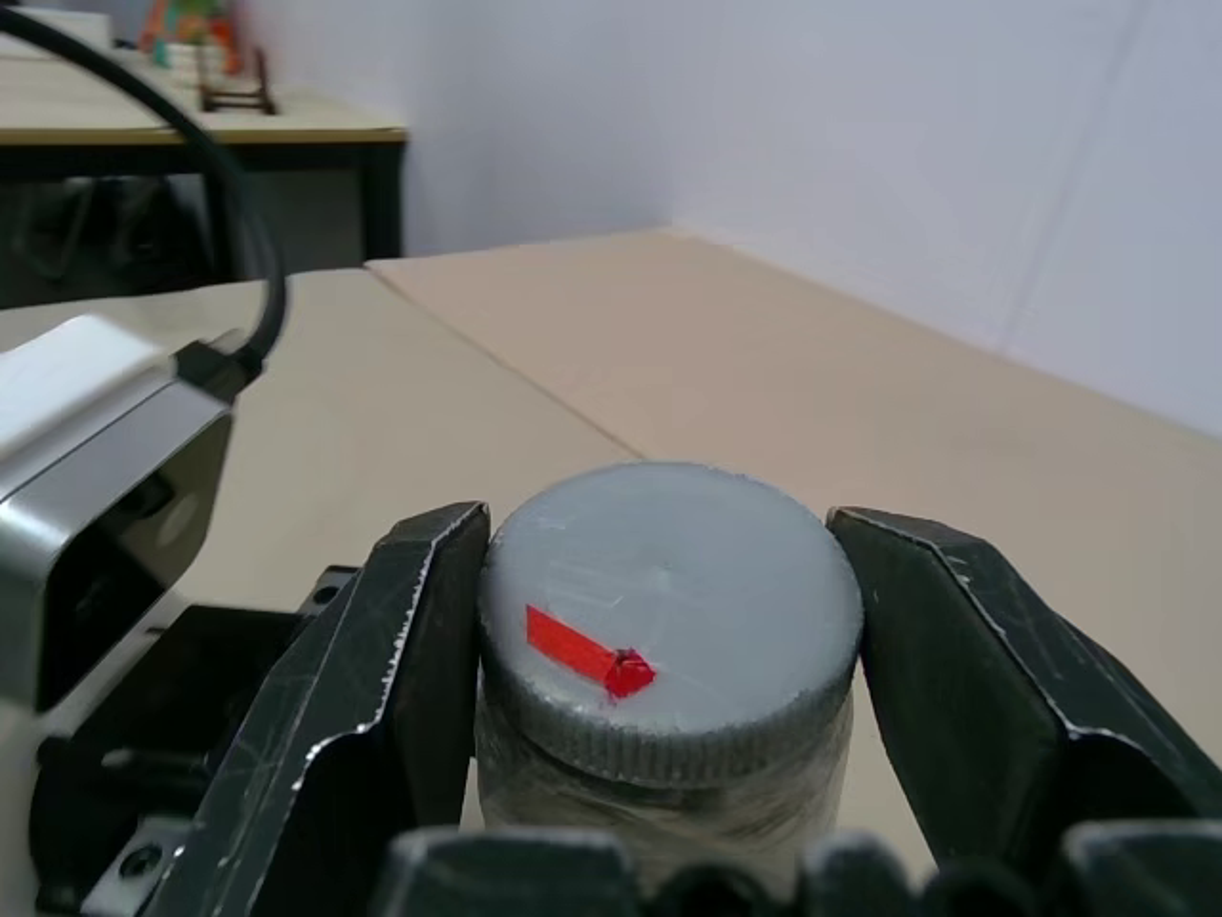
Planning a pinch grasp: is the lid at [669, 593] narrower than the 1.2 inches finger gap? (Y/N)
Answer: N
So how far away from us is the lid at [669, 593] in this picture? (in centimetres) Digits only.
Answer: 8.8
